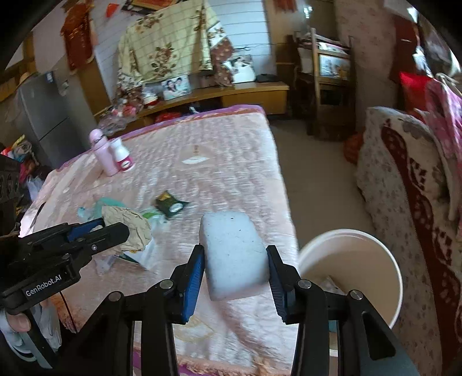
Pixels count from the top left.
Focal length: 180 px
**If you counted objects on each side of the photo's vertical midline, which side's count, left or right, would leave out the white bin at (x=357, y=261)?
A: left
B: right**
A

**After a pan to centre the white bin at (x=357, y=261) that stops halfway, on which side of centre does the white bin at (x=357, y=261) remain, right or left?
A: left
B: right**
B

